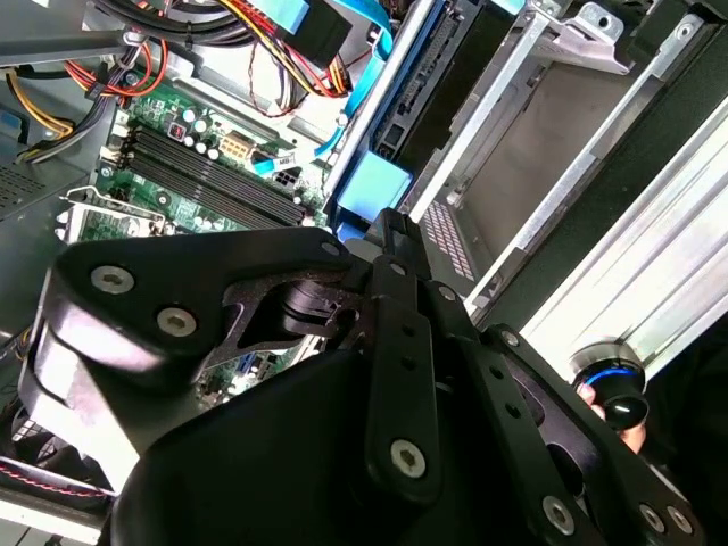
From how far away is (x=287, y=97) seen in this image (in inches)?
11.58

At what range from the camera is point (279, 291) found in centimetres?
10.9

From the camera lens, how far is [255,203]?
13.19 inches

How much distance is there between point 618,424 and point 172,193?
42.1 centimetres

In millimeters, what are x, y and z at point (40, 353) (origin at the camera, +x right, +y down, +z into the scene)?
(-54, 14, 74)

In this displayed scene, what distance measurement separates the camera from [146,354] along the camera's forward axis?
0.218 ft

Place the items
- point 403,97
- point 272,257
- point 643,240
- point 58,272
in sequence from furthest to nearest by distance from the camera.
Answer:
point 643,240 > point 403,97 > point 272,257 > point 58,272

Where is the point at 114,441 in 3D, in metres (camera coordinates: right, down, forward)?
(-0.038, 0.026, 0.068)

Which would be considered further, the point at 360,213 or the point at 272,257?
the point at 360,213

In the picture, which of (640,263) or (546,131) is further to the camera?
(640,263)

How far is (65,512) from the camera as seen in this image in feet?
0.92

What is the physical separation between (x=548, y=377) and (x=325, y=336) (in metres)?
0.06

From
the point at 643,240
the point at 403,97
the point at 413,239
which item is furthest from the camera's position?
the point at 643,240

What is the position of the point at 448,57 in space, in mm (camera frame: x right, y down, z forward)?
(32, -79, 166)

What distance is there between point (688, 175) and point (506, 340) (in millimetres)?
317

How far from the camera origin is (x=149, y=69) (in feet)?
0.93

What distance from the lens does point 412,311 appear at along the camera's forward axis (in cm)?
10.1

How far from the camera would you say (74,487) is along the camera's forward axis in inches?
11.27

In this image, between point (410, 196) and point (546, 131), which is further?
point (546, 131)

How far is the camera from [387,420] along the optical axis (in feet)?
0.23

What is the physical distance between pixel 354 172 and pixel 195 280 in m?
0.12

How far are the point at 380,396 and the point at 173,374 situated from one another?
33mm

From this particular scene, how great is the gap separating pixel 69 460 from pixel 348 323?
0.30 m
